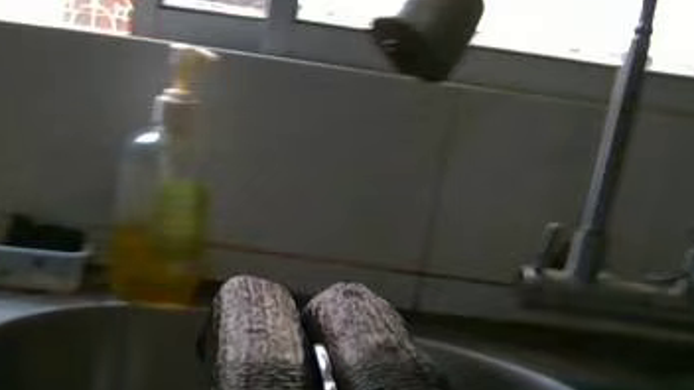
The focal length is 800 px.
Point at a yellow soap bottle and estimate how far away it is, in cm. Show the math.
Position in the image: (162, 197)
Endpoints: (154, 304), (171, 48)
Size in pixels = √((171 - 154)² + (304 - 48)²) = 257 px
Real size ≈ 20.2 cm
Distance from the camera = focal length × real size / size in pixels = 800 × 20.2 / 257 = 62.9 cm
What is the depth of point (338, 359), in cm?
8.2
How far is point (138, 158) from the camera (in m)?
0.594
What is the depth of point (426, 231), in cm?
65.8
